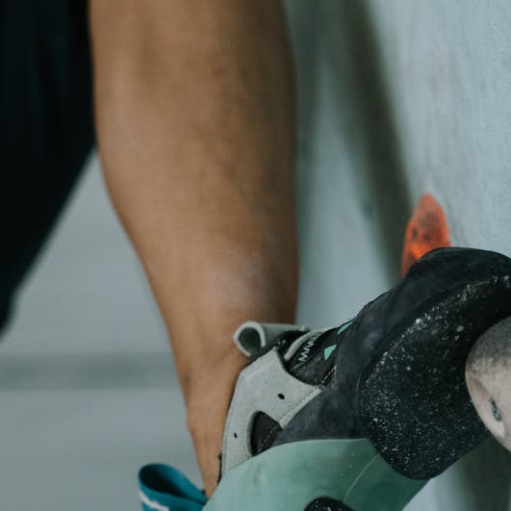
the teal heel pull loop at column 169, row 495 distance from viewpoint - 1.075 m.
the teal and black climbing shoe at column 339, row 440 distance from viewpoint - 0.942 m.
the orange climbing hold at column 424, row 232 distance from viewpoint - 1.056 m.
pixel column 177, row 501 distance from viewpoint - 1.069 m.
